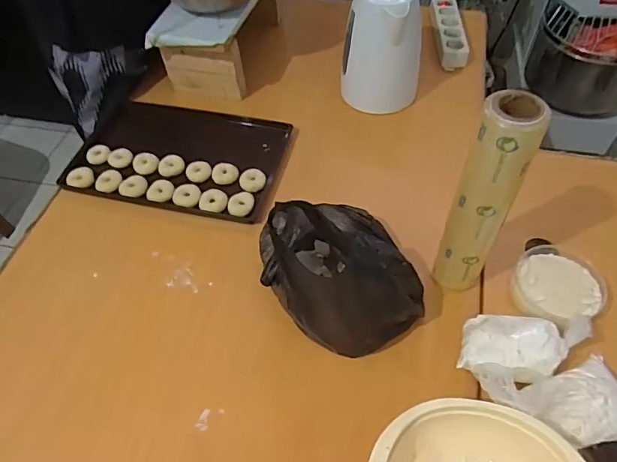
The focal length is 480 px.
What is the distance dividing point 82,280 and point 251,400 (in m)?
0.335

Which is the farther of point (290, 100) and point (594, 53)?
point (594, 53)

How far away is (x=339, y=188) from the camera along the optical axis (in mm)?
824

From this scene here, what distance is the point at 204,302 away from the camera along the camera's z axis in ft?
2.313

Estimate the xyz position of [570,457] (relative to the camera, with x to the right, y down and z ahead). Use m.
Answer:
(0.273, 0.236, 0.495)

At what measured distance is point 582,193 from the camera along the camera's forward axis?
2.571 feet

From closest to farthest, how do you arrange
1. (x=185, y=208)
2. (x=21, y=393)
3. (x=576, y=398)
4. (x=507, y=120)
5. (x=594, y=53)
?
(x=507, y=120) < (x=576, y=398) < (x=21, y=393) < (x=185, y=208) < (x=594, y=53)

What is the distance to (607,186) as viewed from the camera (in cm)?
76.9

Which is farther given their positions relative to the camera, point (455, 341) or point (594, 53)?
point (594, 53)

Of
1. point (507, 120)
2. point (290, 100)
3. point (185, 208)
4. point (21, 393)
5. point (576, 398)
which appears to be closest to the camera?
point (507, 120)

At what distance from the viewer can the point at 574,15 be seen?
58.15 inches

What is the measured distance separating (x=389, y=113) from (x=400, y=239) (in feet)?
0.975

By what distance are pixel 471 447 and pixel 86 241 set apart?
0.645 meters

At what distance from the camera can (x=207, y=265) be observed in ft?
2.455

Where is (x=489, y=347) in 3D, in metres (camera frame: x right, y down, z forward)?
(0.226, 0.145, 0.591)

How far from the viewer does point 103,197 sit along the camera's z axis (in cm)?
82.7

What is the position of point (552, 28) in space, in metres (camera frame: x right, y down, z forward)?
(0.783, -0.650, 1.527)

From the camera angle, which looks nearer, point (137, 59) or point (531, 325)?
point (531, 325)

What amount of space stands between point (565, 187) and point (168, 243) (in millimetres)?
664

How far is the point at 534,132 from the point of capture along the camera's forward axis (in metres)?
0.472

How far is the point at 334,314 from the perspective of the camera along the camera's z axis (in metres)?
0.586

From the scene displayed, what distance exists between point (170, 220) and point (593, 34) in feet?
4.600

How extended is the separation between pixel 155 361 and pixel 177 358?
0.101 ft
